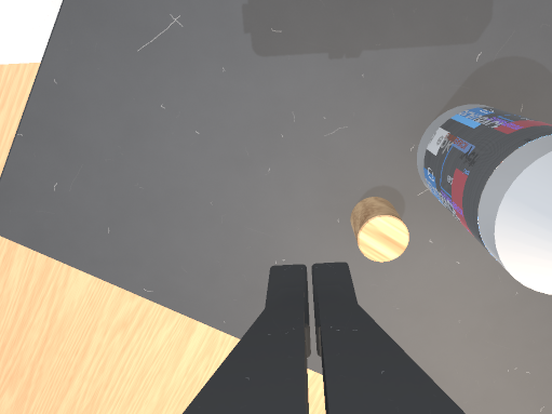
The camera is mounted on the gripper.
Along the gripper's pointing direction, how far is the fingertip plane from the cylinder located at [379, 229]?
14 centimetres
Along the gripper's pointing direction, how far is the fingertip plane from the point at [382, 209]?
15 centimetres
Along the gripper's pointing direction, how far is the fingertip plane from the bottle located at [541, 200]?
6 centimetres
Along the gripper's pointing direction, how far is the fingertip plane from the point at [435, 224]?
18 centimetres
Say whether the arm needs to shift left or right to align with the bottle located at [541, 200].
right
